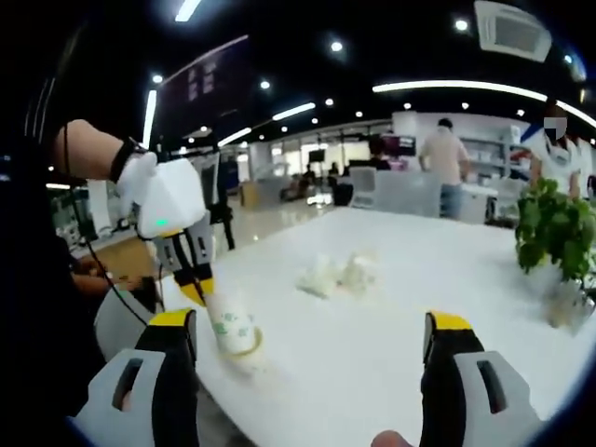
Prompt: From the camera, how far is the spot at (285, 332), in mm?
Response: Depth: 349 mm.

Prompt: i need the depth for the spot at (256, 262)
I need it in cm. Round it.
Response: 67 cm from the camera.

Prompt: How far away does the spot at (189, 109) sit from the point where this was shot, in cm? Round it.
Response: Looks like 60 cm.

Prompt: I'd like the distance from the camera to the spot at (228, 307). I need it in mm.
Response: Depth: 213 mm.

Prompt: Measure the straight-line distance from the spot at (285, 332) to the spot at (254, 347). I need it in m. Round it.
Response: Around 0.14 m.

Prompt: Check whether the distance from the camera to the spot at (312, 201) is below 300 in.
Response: yes

